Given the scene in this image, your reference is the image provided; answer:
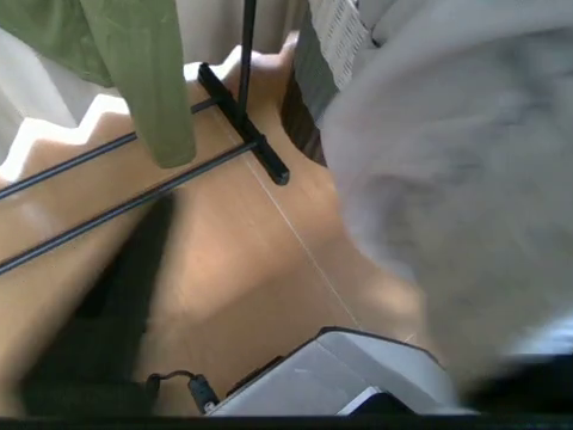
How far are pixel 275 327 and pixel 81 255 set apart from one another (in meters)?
0.439

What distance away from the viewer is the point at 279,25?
999 mm

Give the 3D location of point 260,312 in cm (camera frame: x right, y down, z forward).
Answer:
(-5.6, 20.7, 83.2)

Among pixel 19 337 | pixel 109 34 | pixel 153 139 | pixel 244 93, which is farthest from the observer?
pixel 244 93

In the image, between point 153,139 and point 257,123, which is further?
point 257,123

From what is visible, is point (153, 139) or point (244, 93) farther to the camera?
point (244, 93)

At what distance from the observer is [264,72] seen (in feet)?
3.570

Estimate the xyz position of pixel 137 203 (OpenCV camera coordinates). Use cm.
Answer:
(-33.5, -2.5, 86.2)

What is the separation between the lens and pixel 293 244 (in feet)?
2.979

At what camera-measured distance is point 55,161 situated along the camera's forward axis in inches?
34.44

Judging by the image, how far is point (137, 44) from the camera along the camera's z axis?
0.403 meters

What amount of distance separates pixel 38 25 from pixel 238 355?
2.117ft

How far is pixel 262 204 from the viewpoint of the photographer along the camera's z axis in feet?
3.055

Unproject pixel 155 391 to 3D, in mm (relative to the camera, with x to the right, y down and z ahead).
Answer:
(-249, 334, 726)

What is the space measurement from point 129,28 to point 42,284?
0.614 m

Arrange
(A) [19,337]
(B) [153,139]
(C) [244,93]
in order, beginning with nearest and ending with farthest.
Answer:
(B) [153,139] < (A) [19,337] < (C) [244,93]

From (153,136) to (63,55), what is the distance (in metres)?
0.151

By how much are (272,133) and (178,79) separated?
0.558m

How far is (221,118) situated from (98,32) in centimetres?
61.3

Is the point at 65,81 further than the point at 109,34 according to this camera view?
Yes

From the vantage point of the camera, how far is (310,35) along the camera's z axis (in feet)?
2.457

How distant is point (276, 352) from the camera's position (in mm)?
804

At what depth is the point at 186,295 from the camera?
81.6cm
